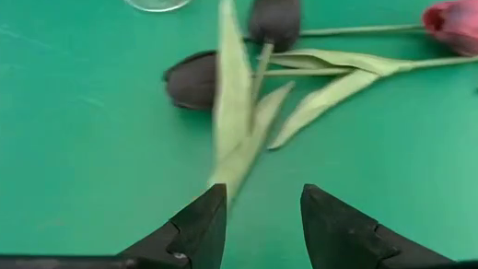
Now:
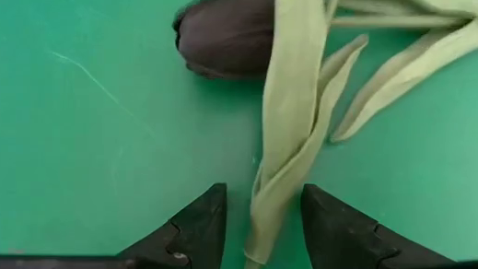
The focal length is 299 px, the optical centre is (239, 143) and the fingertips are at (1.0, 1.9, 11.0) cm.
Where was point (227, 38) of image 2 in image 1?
[196, 83]
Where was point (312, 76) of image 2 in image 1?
[244, 102]
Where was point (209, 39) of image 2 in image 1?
[184, 84]
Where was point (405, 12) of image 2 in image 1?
[315, 66]
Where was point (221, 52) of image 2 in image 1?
[192, 92]
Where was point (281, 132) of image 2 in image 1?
[226, 135]
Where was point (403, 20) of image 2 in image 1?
[312, 71]
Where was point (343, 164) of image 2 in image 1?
[279, 164]
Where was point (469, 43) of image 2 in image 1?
[356, 84]
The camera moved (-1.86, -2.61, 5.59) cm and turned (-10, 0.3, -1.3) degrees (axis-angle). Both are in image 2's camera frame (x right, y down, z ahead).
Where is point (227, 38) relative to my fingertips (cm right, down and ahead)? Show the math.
Match in image 1: (196, 83)
Lens distortion: small
With the camera's turn undone = (196, 83) rotated by (10, -0.3, 1.3) degrees = (194, 25)
Disparity in x = 194 - 227 = -33 px
Pixels from centre = 194 - 239 = -45 px
Depth = (focal length × move right - pixels from centre × move ahead) / disparity = (299 × (-1.86) - (-45) × 5.59) / (-33) = (-556.14 - (-251.55)) / (-33) = -304.59 / (-33) = 9.2 cm
Right of the camera = (x - centre x) × depth / focal length = (227 - 239) × 9.2 / 299 = -0.4 cm
Down from the camera = (y - centre y) × depth / focal length = (38 - 143) × 9.2 / 299 = -3.2 cm
Offset = (right, down, depth) - fingertips = (-0.4, -3.2, 9.2) - (1.0, 1.9, 11.0) = (-1.4, -5.1, -1.8) cm
Is that point where the fingertips would close? no
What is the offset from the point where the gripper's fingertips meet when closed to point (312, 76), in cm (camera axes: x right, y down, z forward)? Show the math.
Match in image 1: (244, 102)
Lens distortion: small
With the camera's turn undone = (244, 102) rotated by (10, -0.3, 1.3) degrees = (244, 47)
Disparity in x = 244 - 312 = -68 px
Pixels from centre = 244 - 239 = 5 px
Depth = (focal length × move right - pixels from centre × move ahead) / disparity = (299 × (-1.86) - 5 × 5.59) / (-68) = (-556.14 - 27.95) / (-68) = -584.09 / (-68) = 8.6 cm
Right of the camera = (x - centre x) × depth / focal length = (312 - 239) × 8.6 / 299 = 2.1 cm
Down from the camera = (y - centre y) × depth / focal length = (76 - 143) × 8.6 / 299 = -1.9 cm
Offset = (right, down, depth) - fingertips = (2.1, -1.9, 8.6) - (1.0, 1.9, 11.0) = (1.1, -3.8, -2.4) cm
Is that point where the fingertips would close? no
